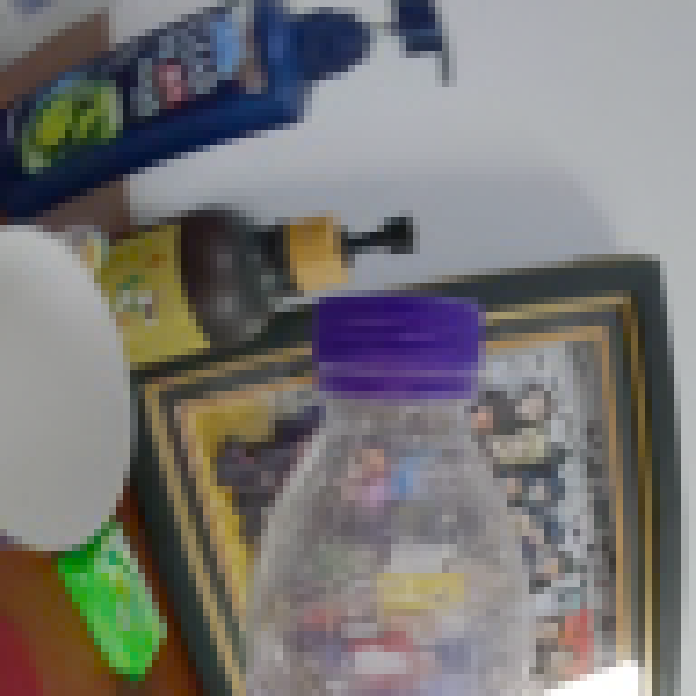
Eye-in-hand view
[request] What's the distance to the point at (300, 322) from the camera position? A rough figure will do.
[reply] Close to 14 inches.
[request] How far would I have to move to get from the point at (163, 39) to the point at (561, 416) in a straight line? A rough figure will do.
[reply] It's about 12 inches.
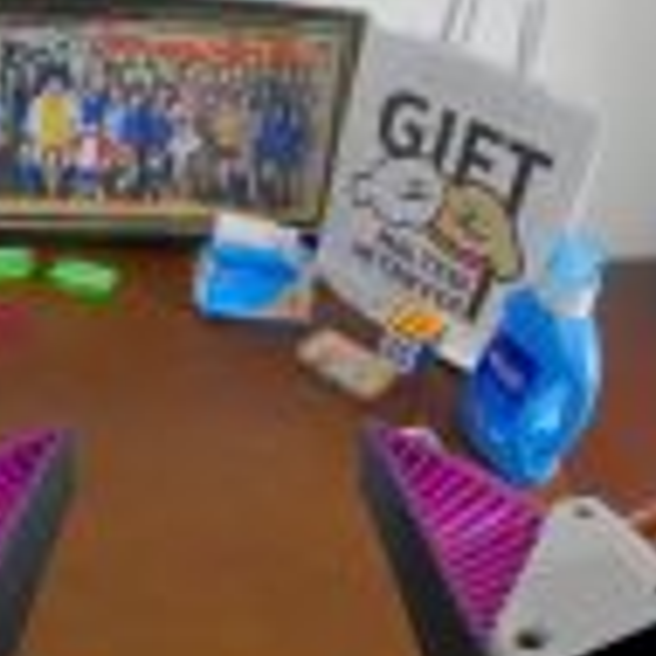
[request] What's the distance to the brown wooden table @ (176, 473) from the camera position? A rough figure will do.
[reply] Close to 21 inches.
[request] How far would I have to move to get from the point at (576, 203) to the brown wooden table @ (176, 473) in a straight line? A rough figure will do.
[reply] It's about 18 inches.
